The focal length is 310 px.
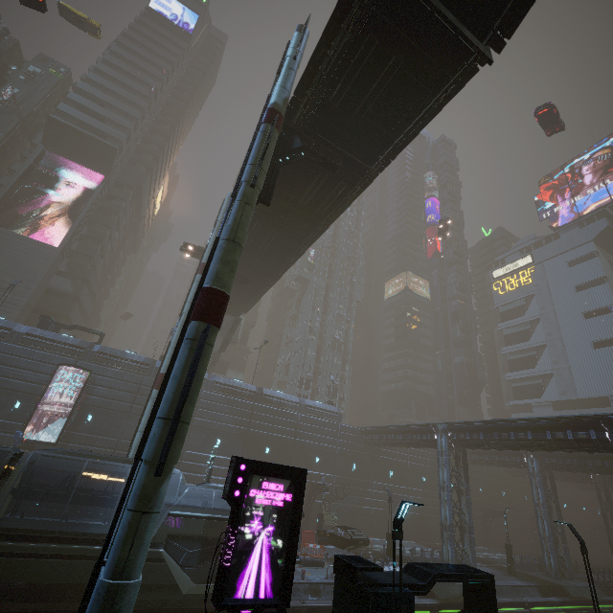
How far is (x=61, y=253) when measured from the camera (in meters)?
42.5

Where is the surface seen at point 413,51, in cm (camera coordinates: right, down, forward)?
(396, -947, 1138)

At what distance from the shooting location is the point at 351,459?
39.4 m

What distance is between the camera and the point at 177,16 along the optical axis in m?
62.6

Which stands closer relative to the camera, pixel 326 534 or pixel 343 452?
pixel 326 534

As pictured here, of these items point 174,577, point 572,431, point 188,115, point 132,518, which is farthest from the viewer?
point 188,115

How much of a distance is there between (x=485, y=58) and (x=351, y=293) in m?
60.3

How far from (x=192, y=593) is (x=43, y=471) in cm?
2020

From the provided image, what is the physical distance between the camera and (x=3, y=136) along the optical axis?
146ft

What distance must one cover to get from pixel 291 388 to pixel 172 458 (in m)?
50.3

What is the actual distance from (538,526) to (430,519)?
41.9 ft

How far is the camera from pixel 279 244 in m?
22.5

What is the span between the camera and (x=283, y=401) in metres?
37.9

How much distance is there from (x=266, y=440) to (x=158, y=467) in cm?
3075

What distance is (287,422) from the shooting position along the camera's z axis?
3678 cm

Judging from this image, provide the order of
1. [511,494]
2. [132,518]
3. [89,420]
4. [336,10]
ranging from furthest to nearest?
[511,494], [89,420], [336,10], [132,518]

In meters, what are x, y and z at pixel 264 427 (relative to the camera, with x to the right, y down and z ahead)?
(-4.80, 13.96, 35.31)

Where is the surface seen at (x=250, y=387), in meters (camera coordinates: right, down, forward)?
(-6.75, 9.75, 36.91)

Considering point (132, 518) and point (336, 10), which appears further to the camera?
point (336, 10)

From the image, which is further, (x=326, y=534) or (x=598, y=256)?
(x=598, y=256)

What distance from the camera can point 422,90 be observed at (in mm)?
12453

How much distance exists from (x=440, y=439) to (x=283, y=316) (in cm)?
4956

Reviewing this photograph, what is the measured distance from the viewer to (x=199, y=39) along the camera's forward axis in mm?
70750
